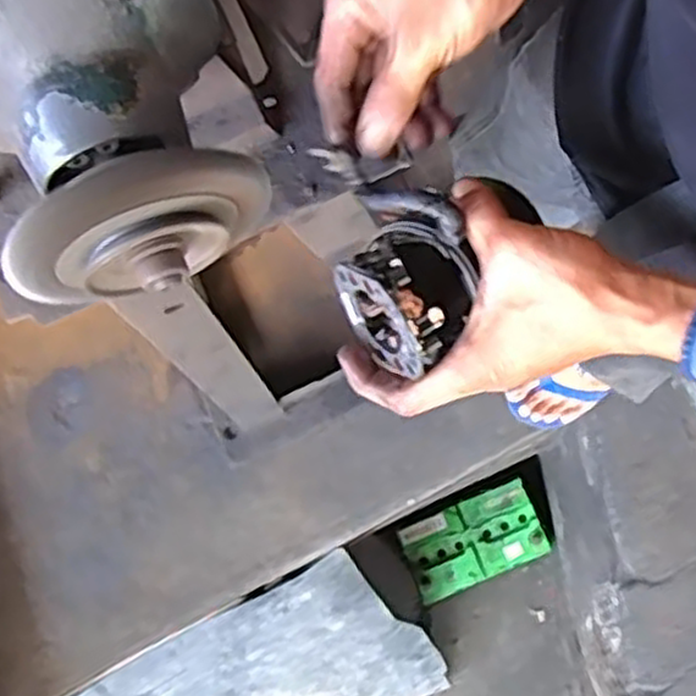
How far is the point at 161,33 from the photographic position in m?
0.416

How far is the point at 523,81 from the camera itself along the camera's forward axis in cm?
67.2

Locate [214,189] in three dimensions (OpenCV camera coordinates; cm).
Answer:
(-6.2, -7.4, 39.4)

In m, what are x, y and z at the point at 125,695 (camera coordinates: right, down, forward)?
(-0.347, 0.546, 1.441)

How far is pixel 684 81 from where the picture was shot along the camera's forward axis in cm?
36.8

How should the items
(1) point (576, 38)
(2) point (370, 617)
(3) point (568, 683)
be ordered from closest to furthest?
(1) point (576, 38)
(2) point (370, 617)
(3) point (568, 683)

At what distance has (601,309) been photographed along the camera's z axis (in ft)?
1.271

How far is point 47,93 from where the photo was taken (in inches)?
15.64

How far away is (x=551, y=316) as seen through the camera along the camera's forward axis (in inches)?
15.73

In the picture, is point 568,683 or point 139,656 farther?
point 568,683

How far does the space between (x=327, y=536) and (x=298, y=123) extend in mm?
868

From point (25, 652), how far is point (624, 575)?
898 millimetres

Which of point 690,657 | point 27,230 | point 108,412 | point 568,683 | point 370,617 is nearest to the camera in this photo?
point 27,230

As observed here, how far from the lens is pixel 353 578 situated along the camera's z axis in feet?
4.934

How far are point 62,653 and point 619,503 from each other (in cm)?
86.1

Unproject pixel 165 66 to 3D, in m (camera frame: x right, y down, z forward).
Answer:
(-0.091, -0.141, 0.420)

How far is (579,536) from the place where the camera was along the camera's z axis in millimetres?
1515

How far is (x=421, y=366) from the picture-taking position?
16.75 inches

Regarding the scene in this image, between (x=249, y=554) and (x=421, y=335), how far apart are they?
960 mm

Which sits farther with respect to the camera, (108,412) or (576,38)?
(108,412)

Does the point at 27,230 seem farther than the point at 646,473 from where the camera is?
No

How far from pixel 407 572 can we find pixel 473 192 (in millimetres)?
1591

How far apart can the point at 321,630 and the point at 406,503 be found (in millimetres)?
352
